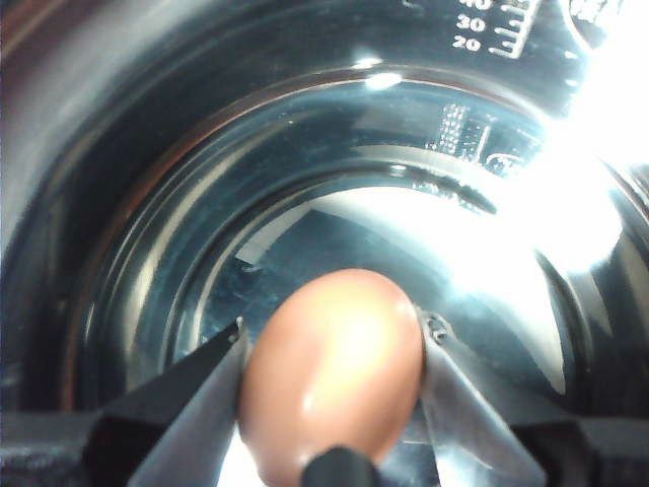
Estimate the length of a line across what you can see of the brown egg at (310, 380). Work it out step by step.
True size: about 4.6 cm
Edges: (241, 400), (424, 348)
Size in the image = sqrt((424 - 241)^2 + (400 - 348)^2) = 190 px
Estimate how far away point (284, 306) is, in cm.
11.7
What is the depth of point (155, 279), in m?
0.153
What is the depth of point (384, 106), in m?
0.139
